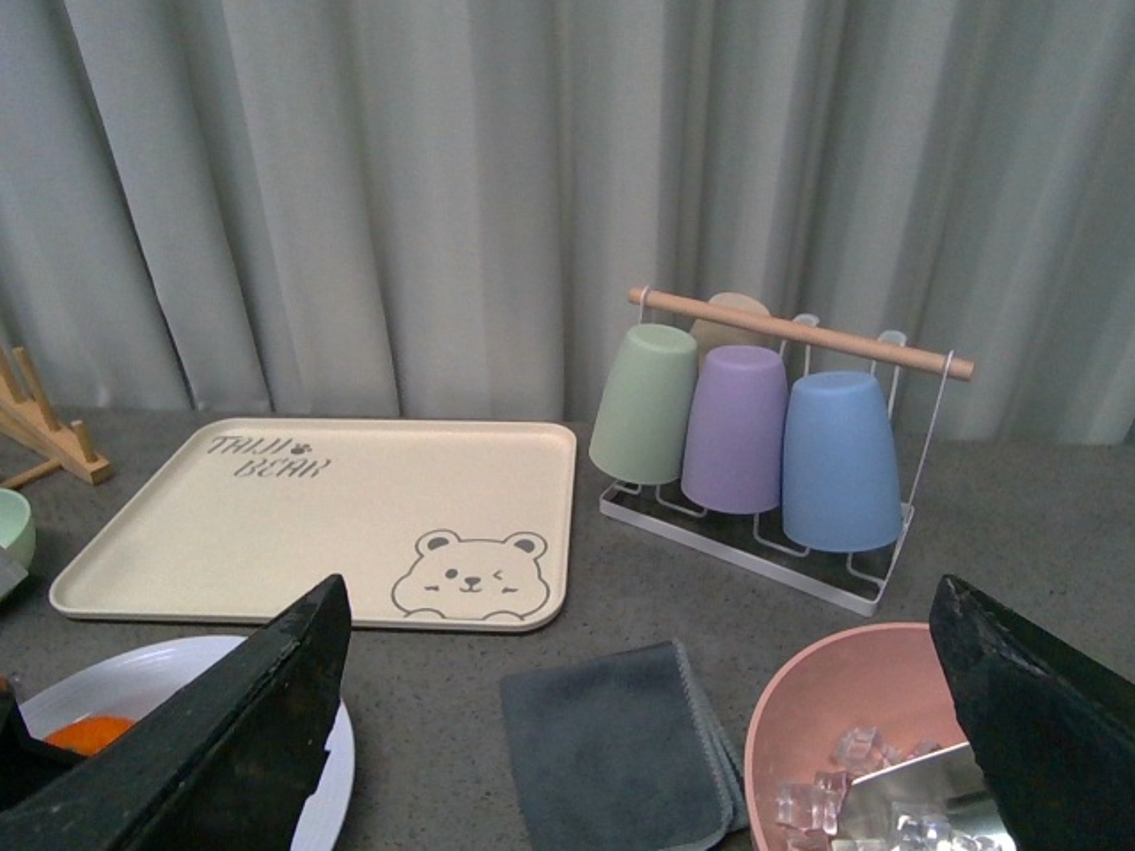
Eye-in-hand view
Q1. wondering how long the purple cup located at (735, 435) is
a. 11.8 centimeters
b. 4.2 centimeters
c. 7.0 centimeters
A1. a. 11.8 centimeters

Q2. How far does the camera sit from the blue cup located at (841, 504)?
a. 45.5 centimeters
b. 20.8 centimeters
c. 99.5 centimeters
A2. a. 45.5 centimeters

Q3. Give an estimate of the overall length of the blue cup located at (841, 504).
a. 11.8 centimeters
b. 6.2 centimeters
A3. a. 11.8 centimeters

Q4. Find the true width of the purple cup located at (735, 435).
a. 6.5 centimeters
b. 4.6 centimeters
A4. a. 6.5 centimeters

